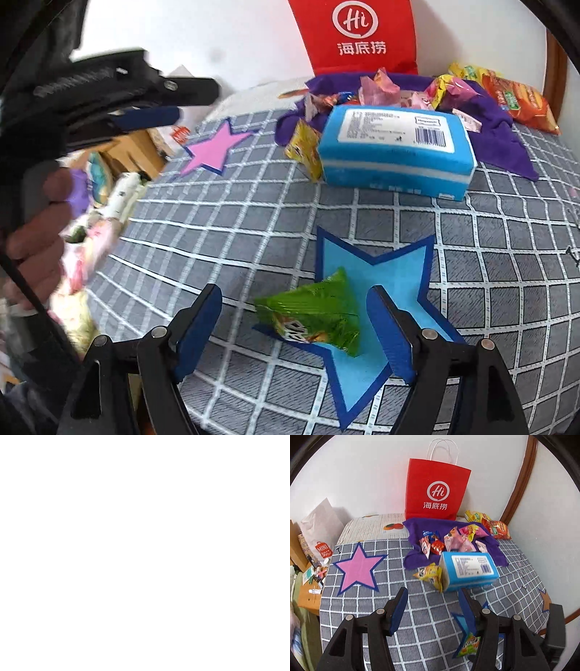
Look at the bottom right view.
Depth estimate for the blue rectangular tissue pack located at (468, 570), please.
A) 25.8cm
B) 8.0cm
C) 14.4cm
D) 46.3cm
A
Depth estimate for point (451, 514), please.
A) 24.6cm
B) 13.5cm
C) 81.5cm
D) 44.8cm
D
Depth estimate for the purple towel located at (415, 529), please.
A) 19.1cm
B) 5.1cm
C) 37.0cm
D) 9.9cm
C
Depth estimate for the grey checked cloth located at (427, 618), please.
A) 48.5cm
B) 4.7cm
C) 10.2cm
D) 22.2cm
D
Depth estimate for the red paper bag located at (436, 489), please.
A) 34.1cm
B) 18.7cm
A
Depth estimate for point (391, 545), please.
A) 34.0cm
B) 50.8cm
A
